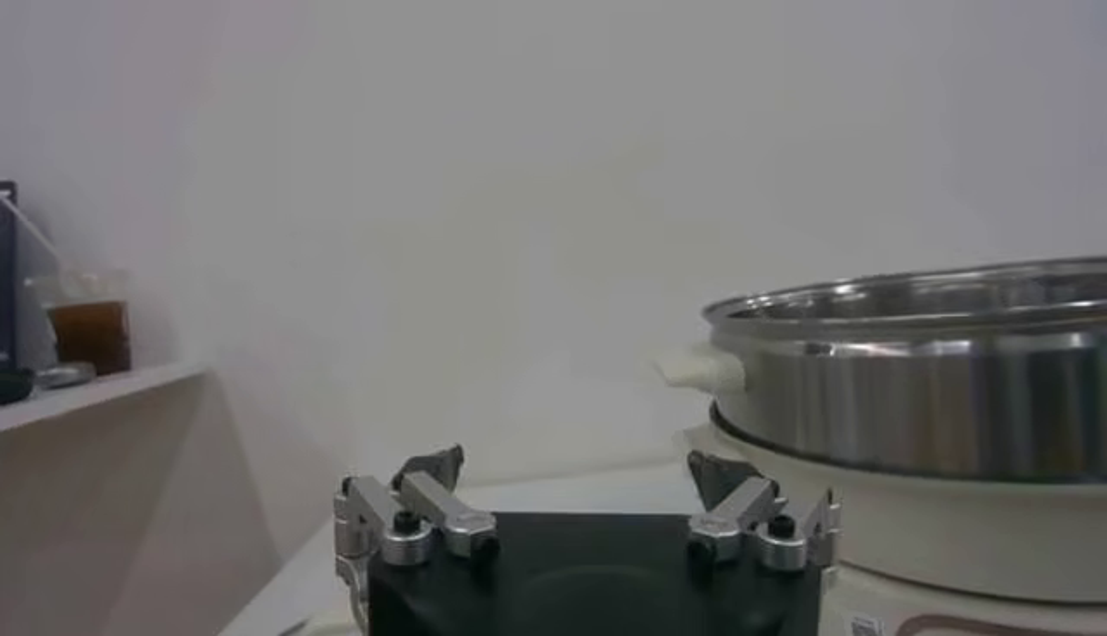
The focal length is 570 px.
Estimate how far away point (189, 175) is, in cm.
70.6
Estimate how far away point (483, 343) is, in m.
0.72
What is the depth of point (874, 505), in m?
0.27
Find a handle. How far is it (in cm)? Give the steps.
Location: (697, 367)
Edges: (656, 368), (744, 368)
Size in pixels = 744 - 656 = 88 px
Physical size ~ 5.4 cm
Depth = focal length * physical size / size in pixels = 570 * 5.4 / 88 = 35.0 cm
